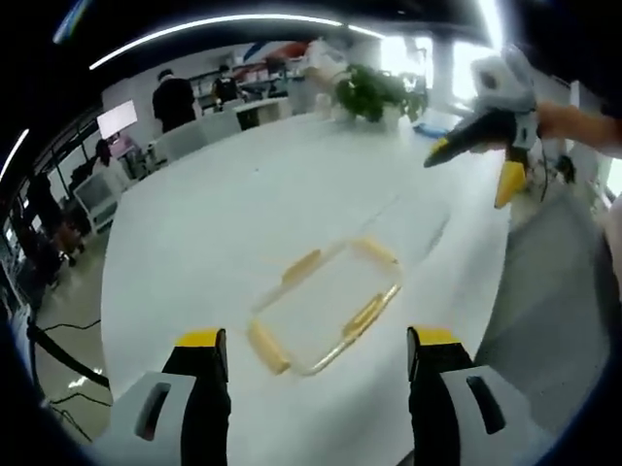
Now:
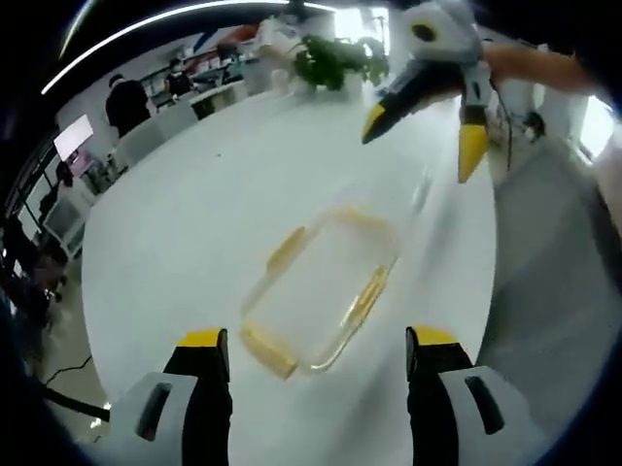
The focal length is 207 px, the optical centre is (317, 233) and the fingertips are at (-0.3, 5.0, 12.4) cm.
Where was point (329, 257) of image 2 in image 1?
[338, 279]
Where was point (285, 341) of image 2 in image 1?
[283, 342]
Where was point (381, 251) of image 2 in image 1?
[385, 281]
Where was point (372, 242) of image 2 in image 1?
[379, 271]
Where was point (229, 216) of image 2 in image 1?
[257, 228]
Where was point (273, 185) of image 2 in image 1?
[301, 208]
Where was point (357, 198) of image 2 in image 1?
[375, 231]
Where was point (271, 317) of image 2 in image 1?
[276, 321]
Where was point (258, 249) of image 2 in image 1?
[276, 259]
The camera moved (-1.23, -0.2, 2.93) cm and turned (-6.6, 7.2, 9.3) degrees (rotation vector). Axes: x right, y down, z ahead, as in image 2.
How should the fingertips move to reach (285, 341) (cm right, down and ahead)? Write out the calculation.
In image 1: (283, 342)
Lens distortion: too large to triangulate
Estimated depth ≈ 17.4 cm
Right of the camera ≈ -3.0 cm
Down from the camera ≈ 10.3 cm
From the fingertips = (right, down, depth) − fingertips = (-3.0, 10.3, 17.4) − (-0.3, 5.0, 12.4) = (-2.7, 5.3, 5.0) cm
Would the fingertips close on that exact spot? no
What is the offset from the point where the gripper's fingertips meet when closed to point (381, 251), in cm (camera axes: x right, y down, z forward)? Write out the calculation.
In image 1: (385, 281)
Lens distortion: too large to triangulate
Estimated depth ≈ 22.8 cm
Right of the camera ≈ 7.4 cm
Down from the camera ≈ 2.1 cm
From the fingertips = (right, down, depth) − fingertips = (7.4, 2.1, 22.8) − (-0.3, 5.0, 12.4) = (7.7, -2.9, 10.4) cm
Would the fingertips close on that exact spot? no
